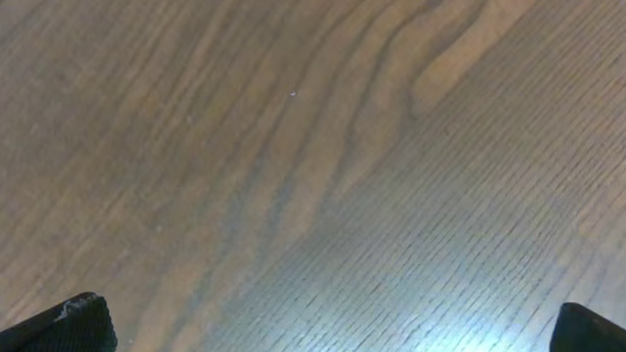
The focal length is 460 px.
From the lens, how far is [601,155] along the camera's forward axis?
0.855ft

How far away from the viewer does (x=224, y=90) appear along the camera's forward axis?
0.852 ft

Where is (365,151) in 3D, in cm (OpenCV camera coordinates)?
(3.0, -1.4, 26.2)

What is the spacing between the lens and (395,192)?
0.868 ft

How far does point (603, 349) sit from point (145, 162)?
242 mm

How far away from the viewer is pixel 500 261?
268 mm

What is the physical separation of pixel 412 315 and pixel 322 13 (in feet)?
0.598

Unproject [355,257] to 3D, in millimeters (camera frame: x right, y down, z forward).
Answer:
(25, 48, 269)

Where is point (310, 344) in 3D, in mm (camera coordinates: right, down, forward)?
(-1, 100, 275)

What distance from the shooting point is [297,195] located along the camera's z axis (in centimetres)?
26.6

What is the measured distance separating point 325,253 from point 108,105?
149 mm

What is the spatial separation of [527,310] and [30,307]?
0.966 feet

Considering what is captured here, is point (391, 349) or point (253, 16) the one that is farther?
point (391, 349)

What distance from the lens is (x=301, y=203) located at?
10.48 inches

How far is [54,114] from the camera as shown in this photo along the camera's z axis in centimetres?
26.2

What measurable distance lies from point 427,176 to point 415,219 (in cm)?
2.6

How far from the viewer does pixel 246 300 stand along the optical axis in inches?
10.75

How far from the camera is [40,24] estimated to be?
0.257m

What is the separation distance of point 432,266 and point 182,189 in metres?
0.152
